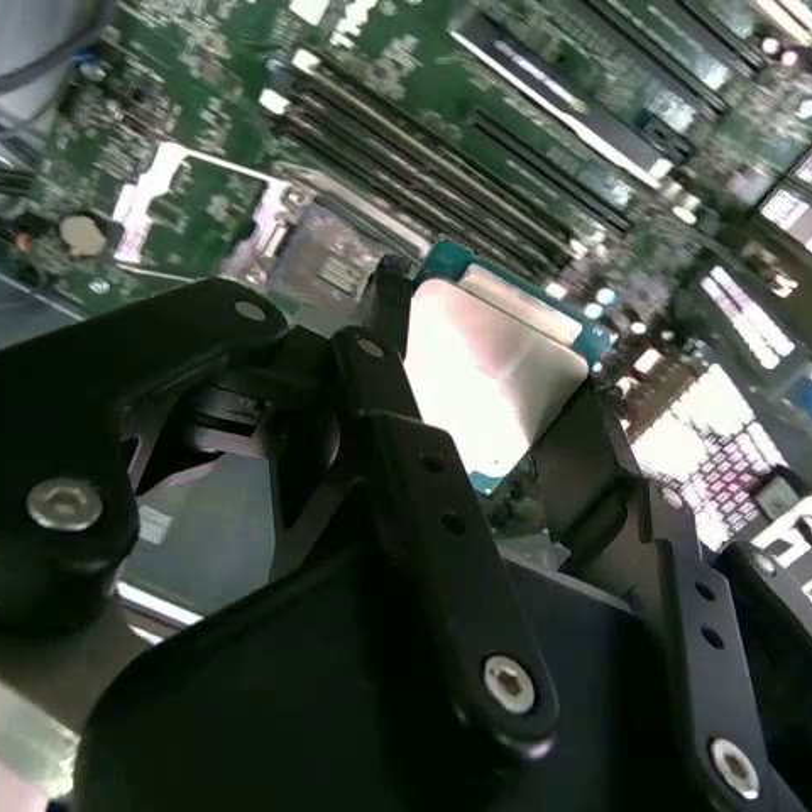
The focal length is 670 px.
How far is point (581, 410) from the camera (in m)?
0.145
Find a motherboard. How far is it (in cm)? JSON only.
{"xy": [274, 144], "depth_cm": 30.0}
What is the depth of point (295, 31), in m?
0.277
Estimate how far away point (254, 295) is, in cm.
11.0
